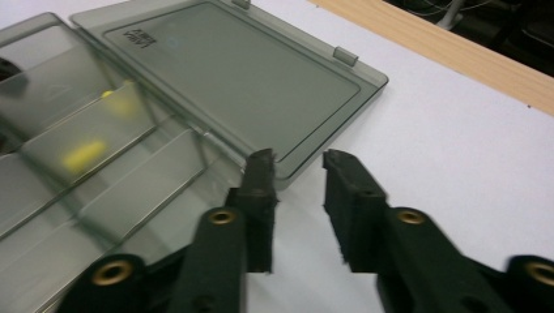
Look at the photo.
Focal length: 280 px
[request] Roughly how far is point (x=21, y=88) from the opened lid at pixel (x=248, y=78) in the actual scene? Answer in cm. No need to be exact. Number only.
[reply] 14
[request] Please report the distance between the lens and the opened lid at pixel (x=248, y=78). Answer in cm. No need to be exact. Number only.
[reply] 22
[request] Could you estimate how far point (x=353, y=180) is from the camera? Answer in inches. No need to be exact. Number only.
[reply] 3
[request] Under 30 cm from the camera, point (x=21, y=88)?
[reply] Yep
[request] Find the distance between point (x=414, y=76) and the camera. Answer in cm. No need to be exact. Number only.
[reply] 23
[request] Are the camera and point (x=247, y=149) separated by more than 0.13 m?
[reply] Yep
